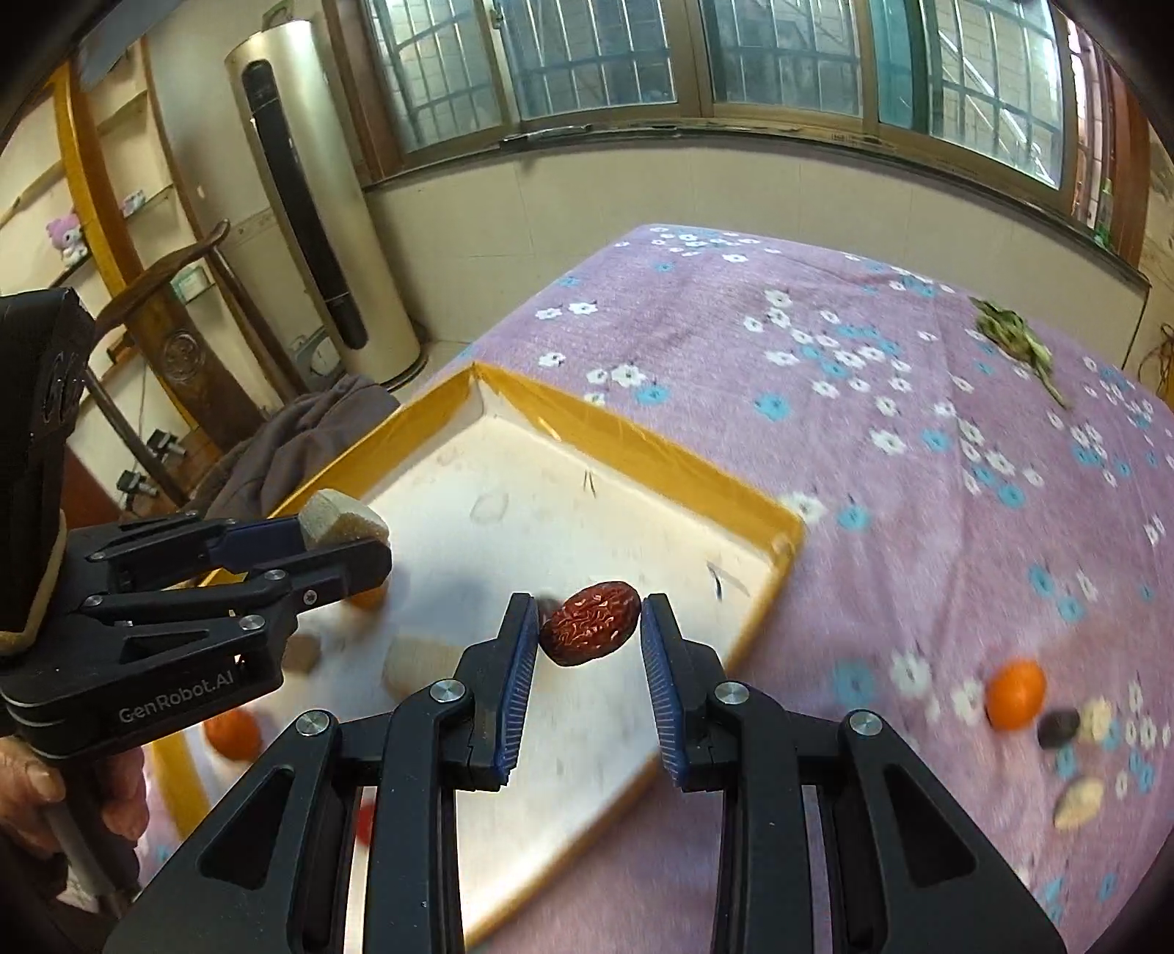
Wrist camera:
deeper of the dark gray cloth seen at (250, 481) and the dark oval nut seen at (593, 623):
dark gray cloth
